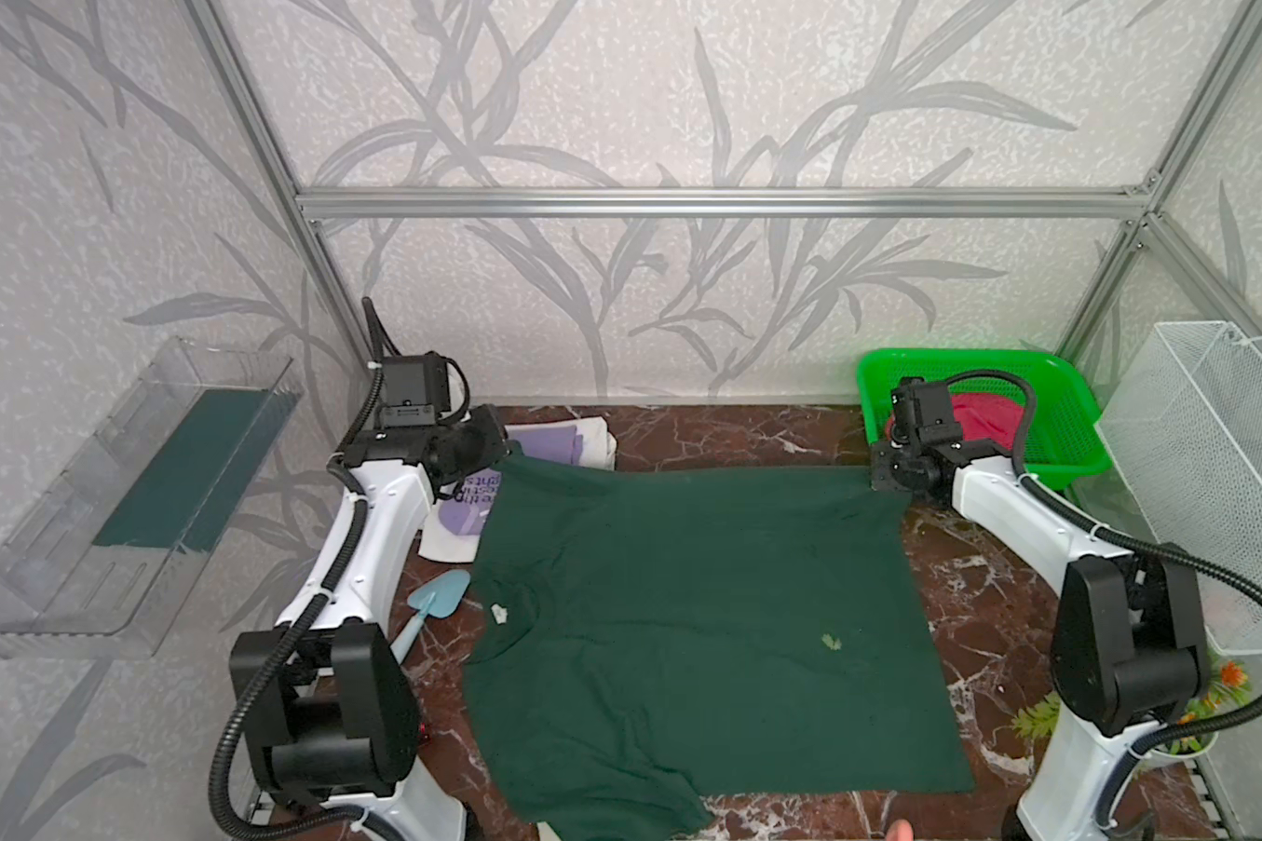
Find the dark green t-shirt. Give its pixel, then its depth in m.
(615, 695), 0.891 m
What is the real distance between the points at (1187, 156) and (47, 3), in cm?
127.5
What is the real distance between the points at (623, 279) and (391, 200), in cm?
35.0
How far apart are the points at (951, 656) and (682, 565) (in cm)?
39.3
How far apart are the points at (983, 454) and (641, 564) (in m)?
0.51
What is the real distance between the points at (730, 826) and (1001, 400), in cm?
84.7
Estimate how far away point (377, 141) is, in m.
0.93
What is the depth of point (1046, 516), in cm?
58.8
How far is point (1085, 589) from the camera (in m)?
0.50
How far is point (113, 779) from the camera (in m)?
0.69
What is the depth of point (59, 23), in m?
0.63
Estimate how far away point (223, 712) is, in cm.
84.1
